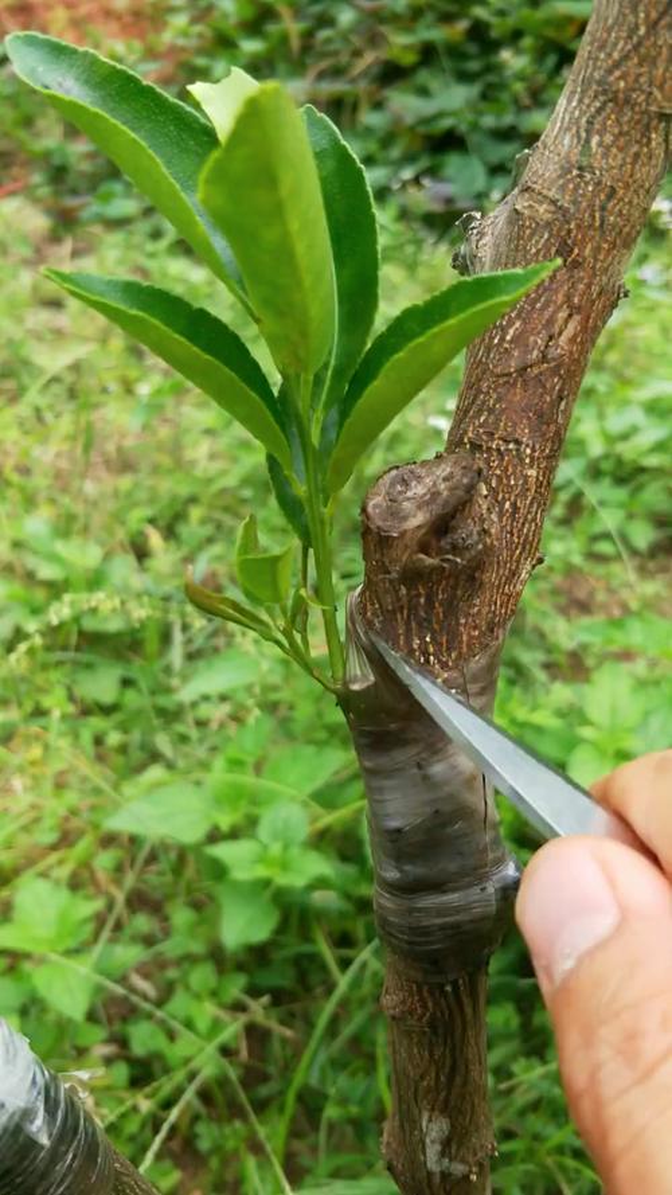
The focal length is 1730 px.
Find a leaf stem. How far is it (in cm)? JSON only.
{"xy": [319, 534], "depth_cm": 24.1}
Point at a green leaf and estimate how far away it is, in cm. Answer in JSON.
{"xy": [346, 245], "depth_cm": 23.2}
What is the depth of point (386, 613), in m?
0.249
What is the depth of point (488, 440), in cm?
25.3
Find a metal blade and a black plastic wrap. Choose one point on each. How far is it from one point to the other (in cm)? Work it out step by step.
Metal blade: at (504, 758), depth ≈ 24.8 cm
Black plastic wrap: at (428, 817), depth ≈ 25.8 cm
Difference across the image ≈ 1.4 cm
Depth difference = 25.8 − 24.8 = 1.0 cm
Straight-line distance = √(difference across the image² + depth difference²) = √(1.4² + 1.0²) = 1.7 cm
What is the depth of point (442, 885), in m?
0.264
